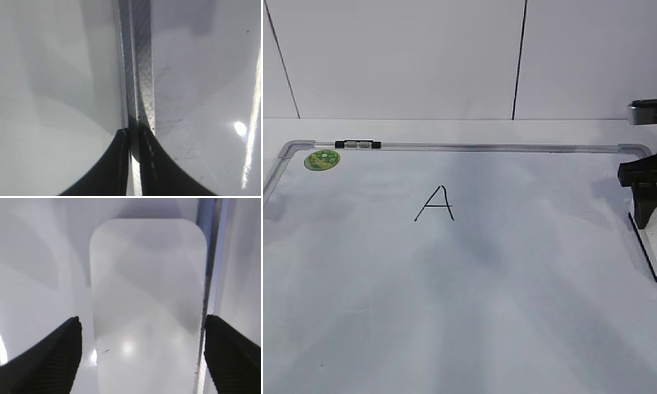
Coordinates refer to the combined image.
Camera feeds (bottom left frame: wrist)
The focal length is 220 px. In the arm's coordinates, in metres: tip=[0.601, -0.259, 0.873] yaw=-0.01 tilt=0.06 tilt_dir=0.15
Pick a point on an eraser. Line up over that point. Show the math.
Eraser: pixel (148, 265)
Where the gripper would land: (142, 326)
Error right in the image ≈ 0.004 m
Error up in the image ≈ 0.035 m
Image right, in the arm's axes = (cos(yaw), sin(yaw)) = (cos(-0.01), sin(-0.01)) = (1.000, -0.010)
Image up, in the arm's axes = (-sin(yaw), cos(yaw)) = (0.010, 1.000)
Move = error right × image right + error up × image up = 0.004 × (1.000, -0.010) + 0.035 × (0.010, 1.000) = (0.004, 0.035) m
Target = tip + move = (0.601, -0.259) + (0.004, 0.035) = (0.605, -0.224) m
Length of the move = √(0.004² + 0.035²) = 0.035 m
Lined up before the move (within 0.02 m)? 0.035 ≥ 0.02, so no
